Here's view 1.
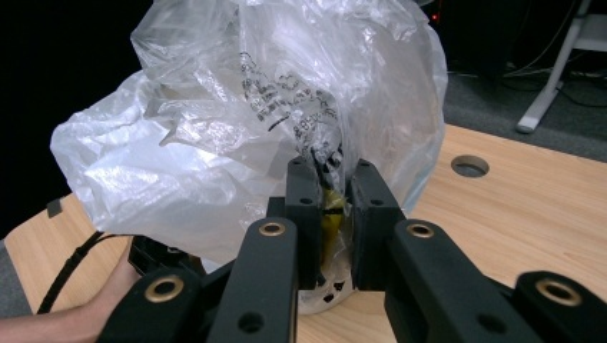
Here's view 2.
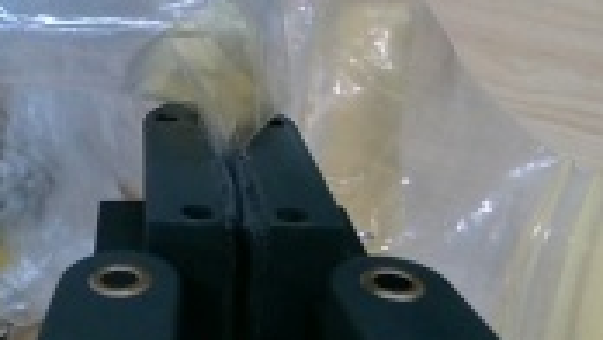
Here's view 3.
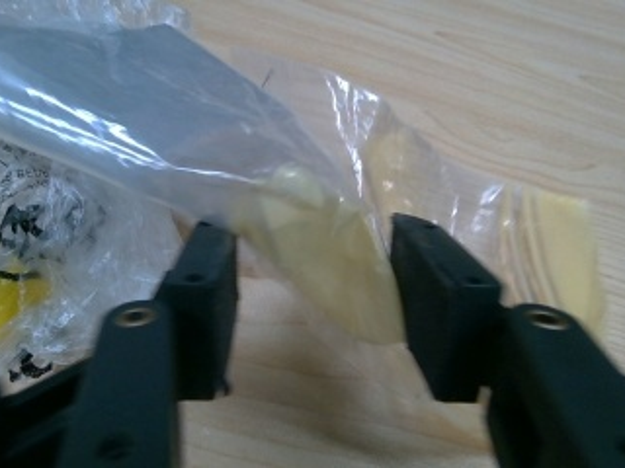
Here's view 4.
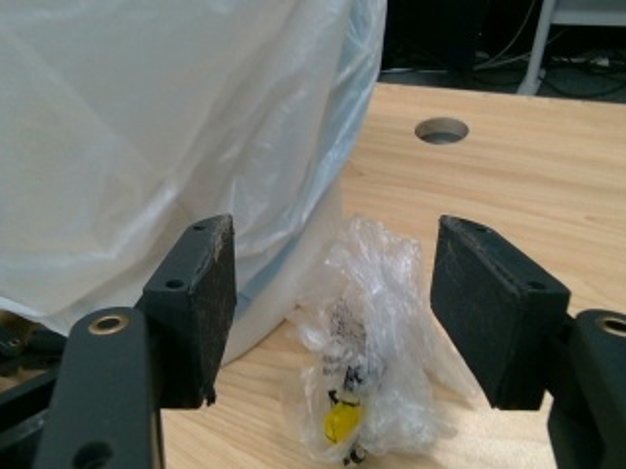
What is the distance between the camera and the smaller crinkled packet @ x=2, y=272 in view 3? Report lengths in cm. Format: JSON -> {"result_cm": 9.6}
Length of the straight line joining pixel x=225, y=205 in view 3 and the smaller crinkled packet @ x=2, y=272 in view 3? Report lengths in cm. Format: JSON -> {"result_cm": 5.6}
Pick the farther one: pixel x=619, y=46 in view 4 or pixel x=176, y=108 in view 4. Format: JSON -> {"result": "pixel x=619, y=46 in view 4"}
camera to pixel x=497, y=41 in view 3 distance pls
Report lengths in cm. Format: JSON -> {"result_cm": 23.5}
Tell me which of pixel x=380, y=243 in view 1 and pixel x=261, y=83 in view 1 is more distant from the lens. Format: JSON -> {"result": "pixel x=261, y=83 in view 1"}
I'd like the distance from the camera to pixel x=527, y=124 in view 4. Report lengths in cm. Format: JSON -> {"result_cm": 39.9}
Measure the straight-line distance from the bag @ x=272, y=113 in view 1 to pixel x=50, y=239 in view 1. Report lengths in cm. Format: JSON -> {"result_cm": 54.9}
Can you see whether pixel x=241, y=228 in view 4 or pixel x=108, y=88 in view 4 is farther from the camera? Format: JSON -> {"result": "pixel x=241, y=228 in view 4"}
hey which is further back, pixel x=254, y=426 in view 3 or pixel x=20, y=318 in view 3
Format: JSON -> {"result": "pixel x=254, y=426 in view 3"}
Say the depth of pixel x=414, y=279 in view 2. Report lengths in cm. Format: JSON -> {"result_cm": 7.9}
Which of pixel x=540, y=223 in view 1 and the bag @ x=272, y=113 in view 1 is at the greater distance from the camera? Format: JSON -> {"result": "pixel x=540, y=223 in view 1"}
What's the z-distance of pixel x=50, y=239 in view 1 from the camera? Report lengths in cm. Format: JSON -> {"result_cm": 48.1}
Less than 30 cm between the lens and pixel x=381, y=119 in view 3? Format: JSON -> {"result": true}
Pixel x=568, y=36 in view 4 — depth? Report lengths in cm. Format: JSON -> {"result_cm": 170.5}
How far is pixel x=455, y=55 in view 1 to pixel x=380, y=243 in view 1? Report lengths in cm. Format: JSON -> {"result_cm": 194.6}
